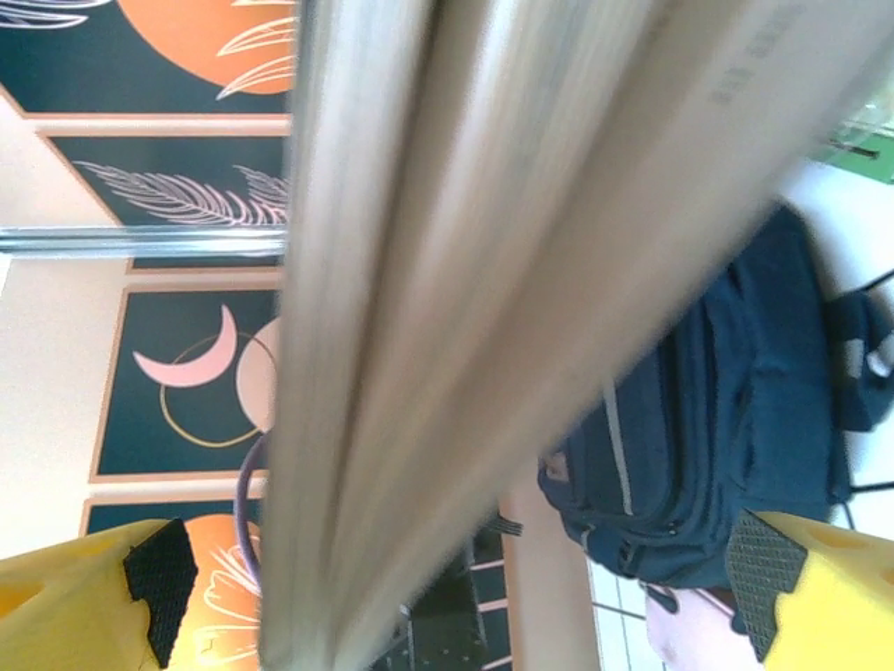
From the fingertips, the distance to the bag @ (x=728, y=420) comes to 11.5 in.
